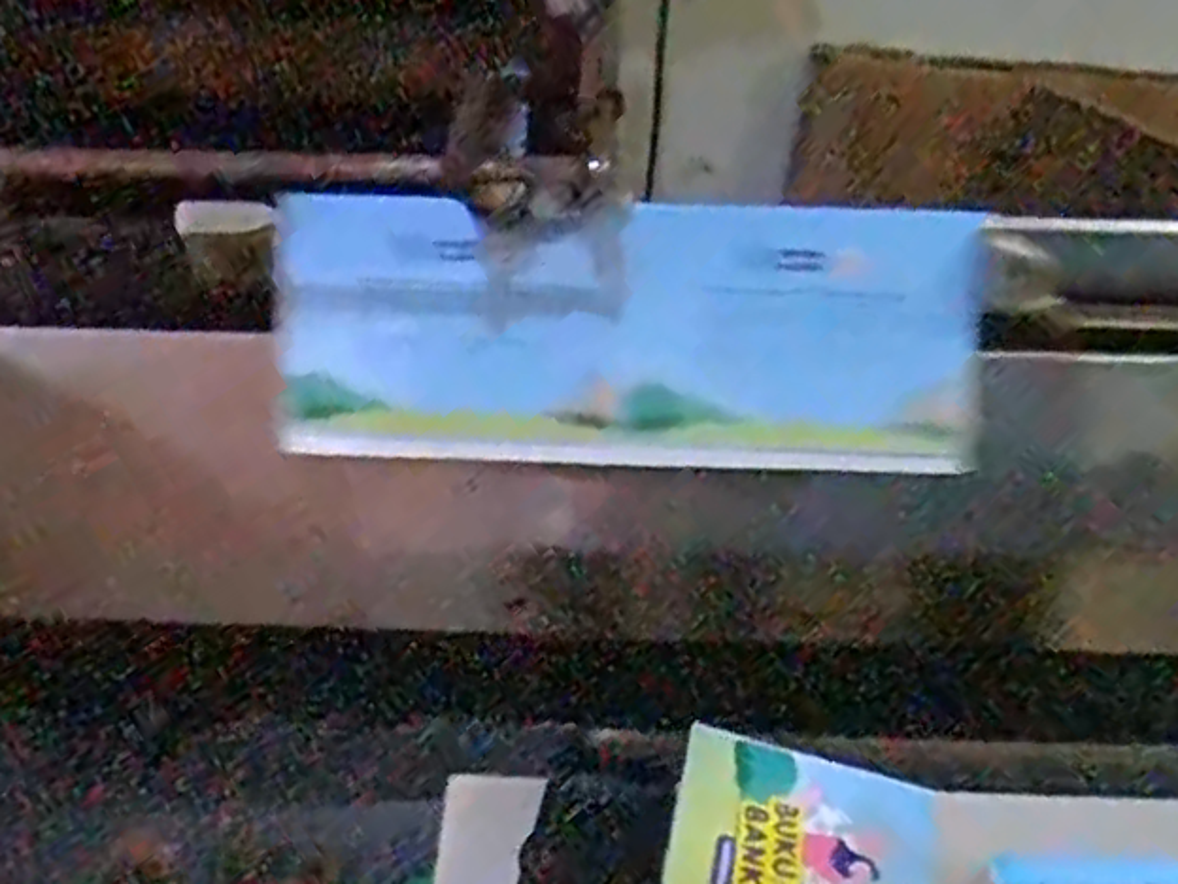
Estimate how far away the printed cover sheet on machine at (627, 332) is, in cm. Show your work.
Opposite edges: (274, 328), (976, 350)
Real size ≈ 31.7 cm
Apparent size = √((976 - 274)² + (350 - 328)²) = 702 px
Focal length ≈ 1100 px
Depth = focal length · real size / apparent size = 1100 · 31.7 / 702 = 49.7 cm
